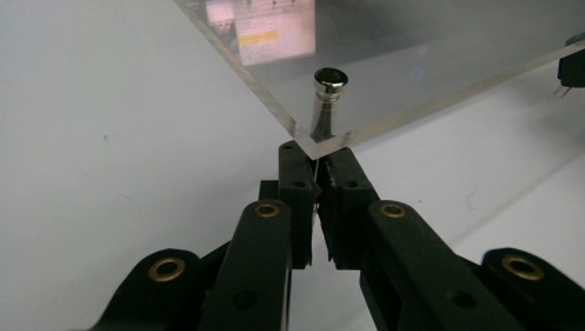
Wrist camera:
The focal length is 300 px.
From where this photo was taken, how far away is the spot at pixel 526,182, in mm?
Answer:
191 mm
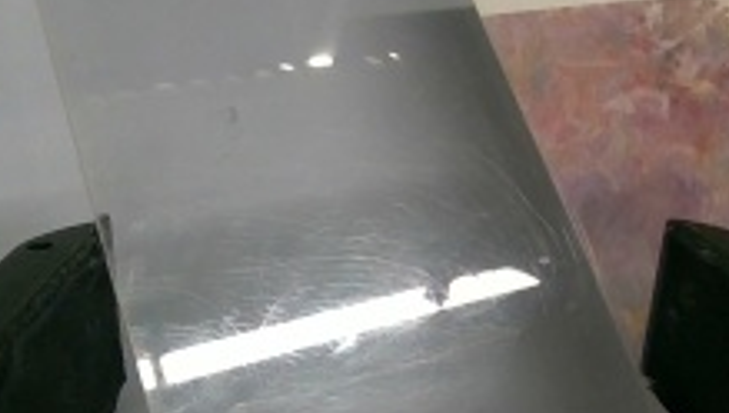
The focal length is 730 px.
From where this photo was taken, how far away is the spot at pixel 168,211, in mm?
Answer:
123 mm
